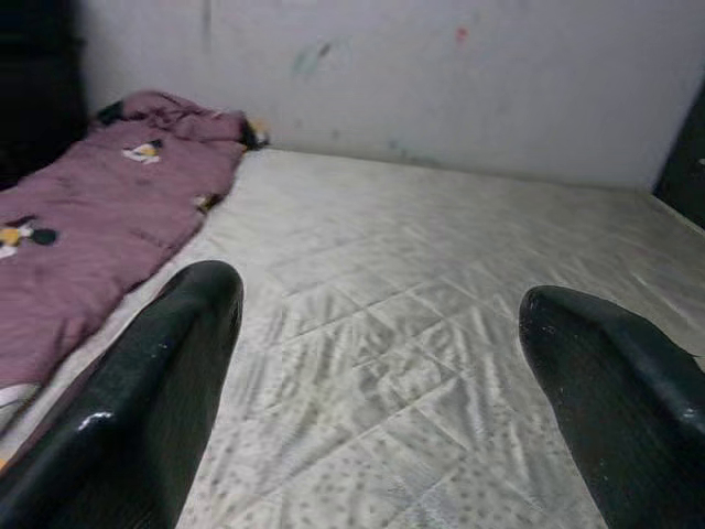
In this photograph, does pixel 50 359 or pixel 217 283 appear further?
pixel 50 359

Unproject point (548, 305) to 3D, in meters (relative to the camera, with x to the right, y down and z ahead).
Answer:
(0.039, 0.009, 0.090)

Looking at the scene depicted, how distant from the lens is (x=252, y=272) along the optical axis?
2.577 feet

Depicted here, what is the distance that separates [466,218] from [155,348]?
3.475ft

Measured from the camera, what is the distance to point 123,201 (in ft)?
3.018

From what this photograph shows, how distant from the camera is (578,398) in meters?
0.080

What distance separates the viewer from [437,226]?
1.022m

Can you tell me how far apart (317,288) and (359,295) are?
73 mm

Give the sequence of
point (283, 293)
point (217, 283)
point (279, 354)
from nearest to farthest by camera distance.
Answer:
point (217, 283) → point (279, 354) → point (283, 293)

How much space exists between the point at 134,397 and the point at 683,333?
3.048ft

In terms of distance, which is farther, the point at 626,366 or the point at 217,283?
the point at 217,283

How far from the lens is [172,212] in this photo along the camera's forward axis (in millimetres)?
899

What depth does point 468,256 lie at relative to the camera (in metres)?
0.919

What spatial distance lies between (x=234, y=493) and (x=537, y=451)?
34.3cm

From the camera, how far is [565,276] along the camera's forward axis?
0.891 m

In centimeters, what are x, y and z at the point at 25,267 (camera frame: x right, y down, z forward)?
(-51.4, 0.9, 69.7)

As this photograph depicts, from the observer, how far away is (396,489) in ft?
1.523

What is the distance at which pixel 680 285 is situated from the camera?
90.6 centimetres

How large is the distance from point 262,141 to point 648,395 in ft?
4.555

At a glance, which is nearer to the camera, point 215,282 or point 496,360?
point 215,282

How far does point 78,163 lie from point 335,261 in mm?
664

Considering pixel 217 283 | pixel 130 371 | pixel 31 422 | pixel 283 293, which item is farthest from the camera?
pixel 283 293

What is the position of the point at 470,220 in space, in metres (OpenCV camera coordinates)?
(0.274, -0.096, 1.067)
